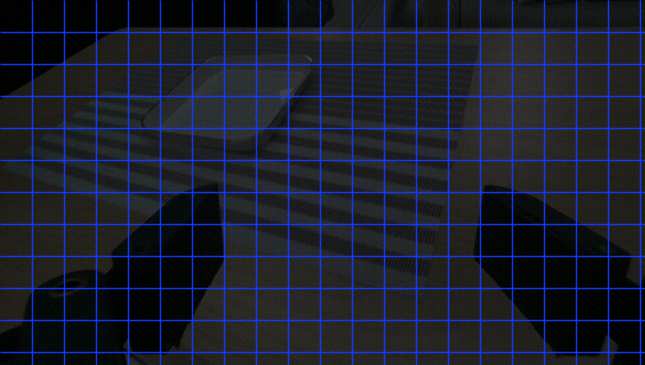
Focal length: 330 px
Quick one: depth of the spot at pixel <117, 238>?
Around 25.9 centimeters.

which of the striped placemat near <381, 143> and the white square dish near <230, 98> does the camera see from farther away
The white square dish.

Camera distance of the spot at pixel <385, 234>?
Around 22.0 centimeters.

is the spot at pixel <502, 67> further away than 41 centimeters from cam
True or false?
False.

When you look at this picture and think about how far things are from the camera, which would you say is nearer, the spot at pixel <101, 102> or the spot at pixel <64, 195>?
The spot at pixel <64, 195>.

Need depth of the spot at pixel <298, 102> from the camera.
Around 34.3 centimeters.

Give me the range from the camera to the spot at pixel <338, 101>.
Around 33.2 centimeters.

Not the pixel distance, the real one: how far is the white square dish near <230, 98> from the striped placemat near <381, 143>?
Around 18.9 centimeters.

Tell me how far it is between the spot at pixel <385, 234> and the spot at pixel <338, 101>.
Around 16.4 centimeters.

